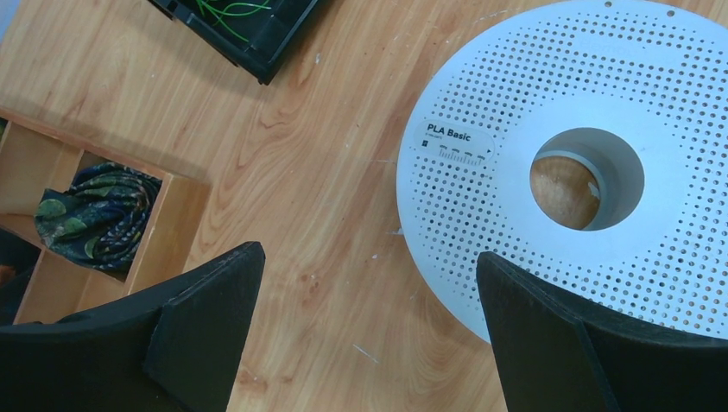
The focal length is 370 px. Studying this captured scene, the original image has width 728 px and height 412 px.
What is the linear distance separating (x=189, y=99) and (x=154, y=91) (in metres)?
0.041

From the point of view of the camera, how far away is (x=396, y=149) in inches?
11.21

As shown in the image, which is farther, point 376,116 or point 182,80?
point 182,80

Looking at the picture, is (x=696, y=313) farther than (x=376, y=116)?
No

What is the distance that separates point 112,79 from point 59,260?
0.175 metres

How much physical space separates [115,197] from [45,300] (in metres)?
0.118

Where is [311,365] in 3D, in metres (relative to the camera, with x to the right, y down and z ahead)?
(-0.040, 0.121, 0.280)

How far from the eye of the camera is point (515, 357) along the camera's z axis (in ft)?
0.350

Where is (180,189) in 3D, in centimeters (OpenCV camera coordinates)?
(-13.9, -1.2, 28.5)

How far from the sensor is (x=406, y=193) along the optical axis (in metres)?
0.212

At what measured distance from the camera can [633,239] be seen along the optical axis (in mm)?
182

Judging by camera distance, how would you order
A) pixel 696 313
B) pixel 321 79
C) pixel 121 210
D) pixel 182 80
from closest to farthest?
pixel 696 313, pixel 121 210, pixel 321 79, pixel 182 80

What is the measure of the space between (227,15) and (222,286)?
0.280 metres

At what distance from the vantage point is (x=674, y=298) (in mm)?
174

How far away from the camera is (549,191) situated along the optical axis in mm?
255

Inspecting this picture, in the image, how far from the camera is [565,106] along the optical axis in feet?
0.646

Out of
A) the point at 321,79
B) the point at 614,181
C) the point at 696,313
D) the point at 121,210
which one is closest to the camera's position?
the point at 696,313

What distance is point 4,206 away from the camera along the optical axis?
33.2 cm

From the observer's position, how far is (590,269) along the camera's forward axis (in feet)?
0.605

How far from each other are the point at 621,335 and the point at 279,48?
281 mm

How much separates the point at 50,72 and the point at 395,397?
45.2cm

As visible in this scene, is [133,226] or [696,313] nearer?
[696,313]

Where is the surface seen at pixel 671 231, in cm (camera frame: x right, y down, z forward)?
(15.1, 1.2, 17.8)
